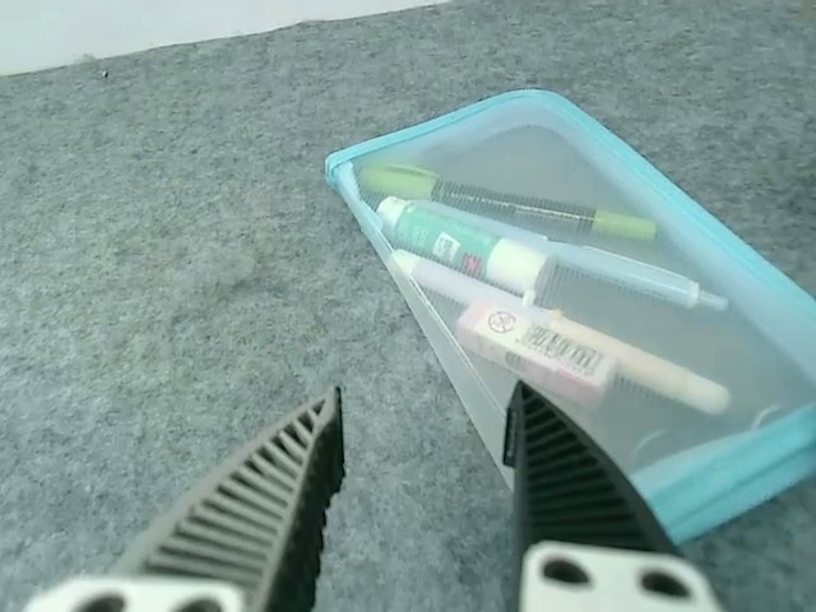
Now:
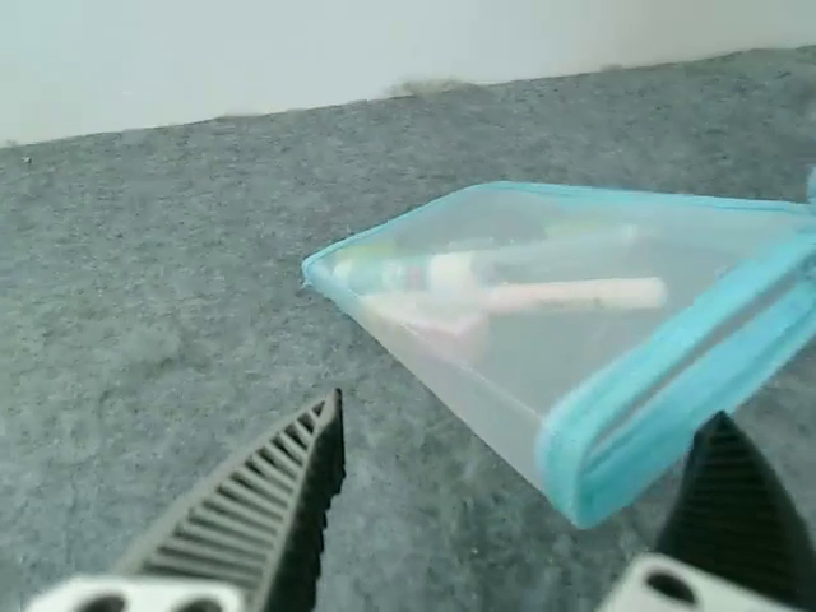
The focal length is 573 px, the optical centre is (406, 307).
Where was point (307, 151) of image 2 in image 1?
[397, 55]
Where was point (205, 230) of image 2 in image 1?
[284, 144]
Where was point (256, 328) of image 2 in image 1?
[338, 250]
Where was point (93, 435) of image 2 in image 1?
[164, 361]
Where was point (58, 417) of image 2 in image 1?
[129, 340]
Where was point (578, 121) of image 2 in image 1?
[726, 12]
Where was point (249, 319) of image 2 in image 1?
[330, 241]
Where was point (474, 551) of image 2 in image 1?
hidden
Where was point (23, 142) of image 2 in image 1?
[100, 55]
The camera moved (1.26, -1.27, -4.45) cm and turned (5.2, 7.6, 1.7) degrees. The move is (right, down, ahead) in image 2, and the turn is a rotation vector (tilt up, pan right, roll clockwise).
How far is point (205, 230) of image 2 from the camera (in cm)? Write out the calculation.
Same point in image 1: (284, 144)
Lens distortion: small
With the camera's turn undone = (284, 144) rotated by (-5.2, -7.6, -1.7) degrees = (201, 199)
Disparity in y = 199 - 230 = -31 px
Pixels from centre = 199 - 307 = -108 px
Depth = (focal length * move down - pixels from centre * move ahead) / disparity = (573 * (-1.27) - (-108) * (-4.45)) / (-31) = (-727.71 - 480.6) / (-31) = -1208.31 / (-31) = 39.0 cm
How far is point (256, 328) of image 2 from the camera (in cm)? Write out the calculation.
Same point in image 1: (338, 250)
Lens distortion: small
With the camera's turn undone = (338, 250) rotated by (-5.2, -7.6, -1.7) degrees = (259, 305)
Disparity in y = 305 - 328 = -23 px
Pixels from centre = 305 - 307 = -2 px
Depth = (focal length * move down - pixels from centre * move ahead) / disparity = (573 * (-1.27) - (-2) * (-4.45)) / (-23) = (-727.71 - 8.9) / (-23) = -736.61 / (-23) = 32.0 cm
